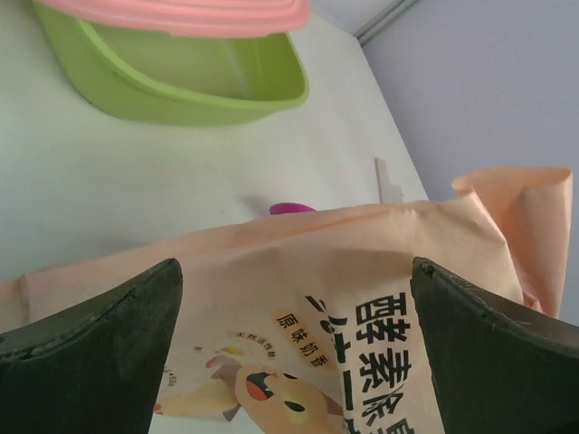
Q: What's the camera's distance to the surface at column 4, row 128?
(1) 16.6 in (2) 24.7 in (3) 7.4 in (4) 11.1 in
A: (4)
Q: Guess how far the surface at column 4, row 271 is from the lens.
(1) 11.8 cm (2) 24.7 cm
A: (2)
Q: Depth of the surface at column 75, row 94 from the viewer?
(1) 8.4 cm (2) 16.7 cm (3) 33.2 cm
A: (3)
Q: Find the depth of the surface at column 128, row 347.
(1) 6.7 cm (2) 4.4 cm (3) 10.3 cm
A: (3)
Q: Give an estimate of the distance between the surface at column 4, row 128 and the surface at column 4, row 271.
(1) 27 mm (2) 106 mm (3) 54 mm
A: (2)
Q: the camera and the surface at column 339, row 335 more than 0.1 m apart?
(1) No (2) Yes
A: (2)
